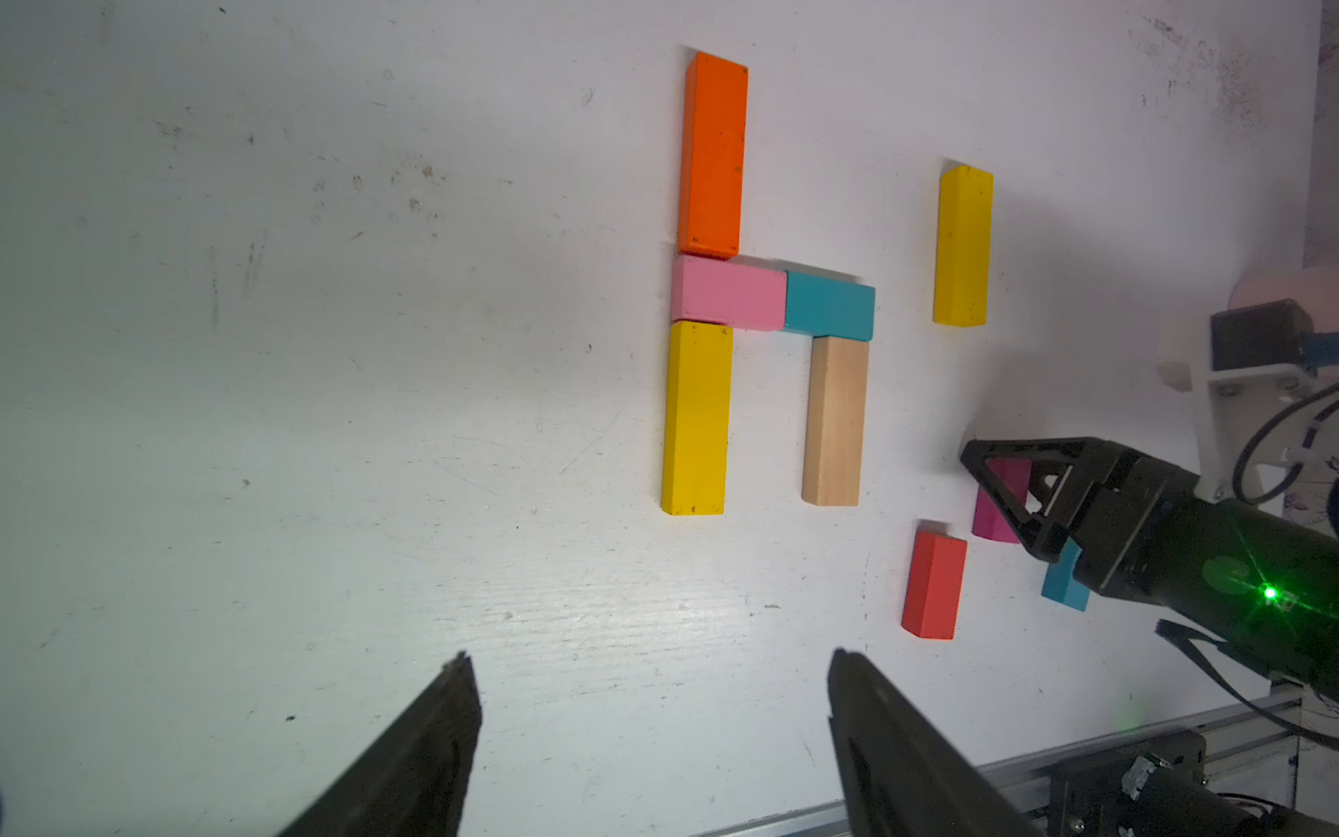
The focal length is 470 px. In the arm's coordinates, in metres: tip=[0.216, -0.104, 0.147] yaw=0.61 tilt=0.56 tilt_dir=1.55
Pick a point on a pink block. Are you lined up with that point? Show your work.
Pink block: pixel (732, 294)
Where the gripper would land: (565, 518)
Gap right in the picture ≈ 0.080 m
Gap up in the picture ≈ 0.101 m
Picture right, in the arm's axes = (cos(yaw), sin(yaw)) = (cos(0.61), sin(0.61)) = (0.820, 0.573)
Picture up, in the arm's axes = (-sin(yaw), cos(yaw)) = (-0.573, 0.820)
Move = gap right * picture right + gap up * picture up = 0.080 * (0.820, 0.573) + 0.101 * (-0.573, 0.820) = (0.008, 0.129) m
New position = tip + move = (0.216, -0.104) + (0.008, 0.129) = (0.224, 0.025) m
Distance to move = sqrt(0.008^2 + 0.129^2) = 0.129 m
Lined up (within 0.02 m)? 0.129 >= 0.02, so no
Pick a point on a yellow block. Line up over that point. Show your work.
Yellow block: pixel (699, 341)
Where the gripper would land: (565, 518)
Gap right in the picture ≈ 0.064 m
Gap up in the picture ≈ 0.079 m
Picture right, in the arm's axes = (cos(yaw), sin(yaw)) = (cos(0.61), sin(0.61)) = (0.820, 0.573)
Picture up, in the arm's axes = (-sin(yaw), cos(yaw)) = (-0.573, 0.820)
Move = gap right * picture right + gap up * picture up = 0.064 * (0.820, 0.573) + 0.079 * (-0.573, 0.820) = (0.007, 0.101) m
New position = tip + move = (0.216, -0.104) + (0.007, 0.101) = (0.223, -0.003) m
Distance to move = sqrt(0.007^2 + 0.101^2) = 0.101 m
Lined up already (within 0.02 m)? 0.101 >= 0.02, so no
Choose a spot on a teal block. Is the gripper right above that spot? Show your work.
Teal block: pixel (830, 309)
Where the gripper would land: (565, 518)
Gap right in the picture ≈ 0.141 m
Gap up in the picture ≈ 0.098 m
Picture right, in the arm's axes = (cos(yaw), sin(yaw)) = (cos(0.61), sin(0.61)) = (0.820, 0.573)
Picture up, in the arm's axes = (-sin(yaw), cos(yaw)) = (-0.573, 0.820)
Move = gap right * picture right + gap up * picture up = 0.141 * (0.820, 0.573) + 0.098 * (-0.573, 0.820) = (0.059, 0.161) m
New position = tip + move = (0.216, -0.104) + (0.059, 0.161) = (0.275, 0.057) m
Distance to move = sqrt(0.059^2 + 0.161^2) = 0.171 m
Lined up (within 0.02 m)? 0.171 >= 0.02, so no
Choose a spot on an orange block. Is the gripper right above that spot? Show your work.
Orange block: pixel (718, 79)
Where the gripper would land: (565, 518)
Gap right in the picture ≈ 0.074 m
Gap up in the picture ≈ 0.198 m
Picture right, in the arm's axes = (cos(yaw), sin(yaw)) = (cos(0.61), sin(0.61)) = (0.820, 0.573)
Picture up, in the arm's axes = (-sin(yaw), cos(yaw)) = (-0.573, 0.820)
Move = gap right * picture right + gap up * picture up = 0.074 * (0.820, 0.573) + 0.198 * (-0.573, 0.820) = (-0.053, 0.205) m
New position = tip + move = (0.216, -0.104) + (-0.053, 0.205) = (0.163, 0.101) m
Distance to move = sqrt((-0.053)^2 + 0.205^2) = 0.212 m
Lined up (within 0.02 m)? 0.212 >= 0.02, so no
